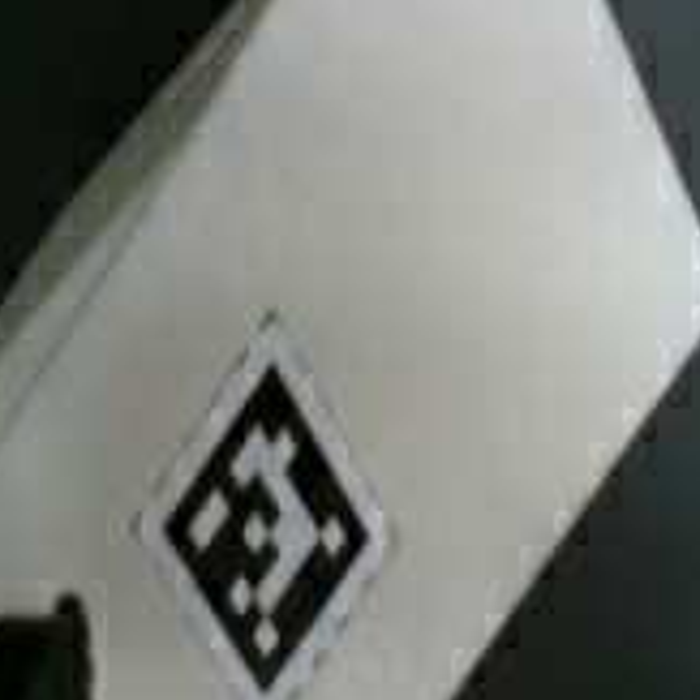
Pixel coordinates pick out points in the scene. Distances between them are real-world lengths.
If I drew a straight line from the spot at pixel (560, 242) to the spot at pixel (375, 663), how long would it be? 4.1 centimeters.
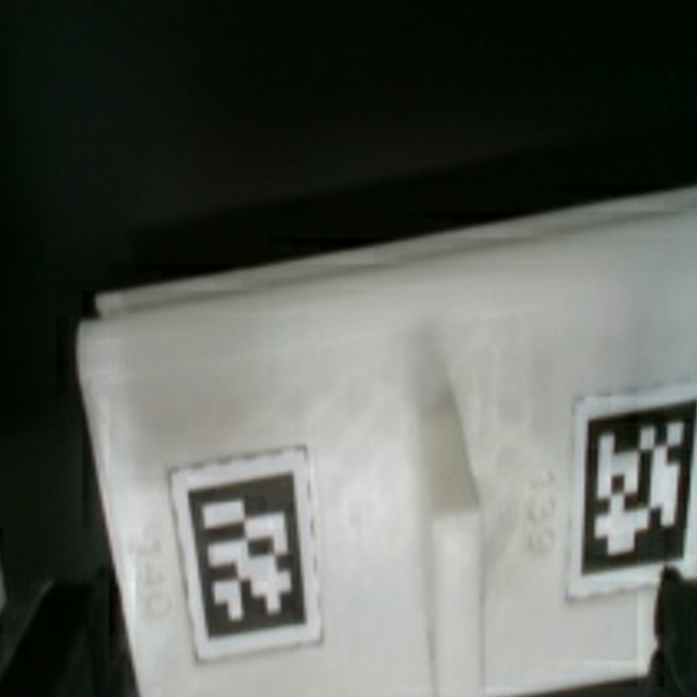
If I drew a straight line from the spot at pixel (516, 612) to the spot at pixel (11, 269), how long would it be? 10.5 centimeters.
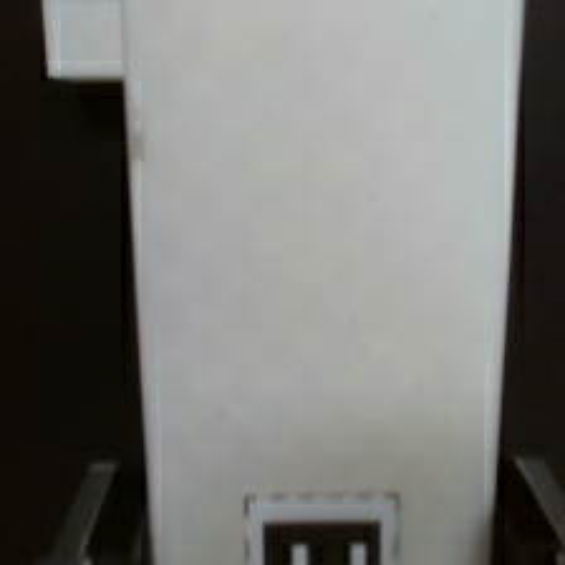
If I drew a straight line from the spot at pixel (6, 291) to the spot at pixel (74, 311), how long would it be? 3.8 centimeters.
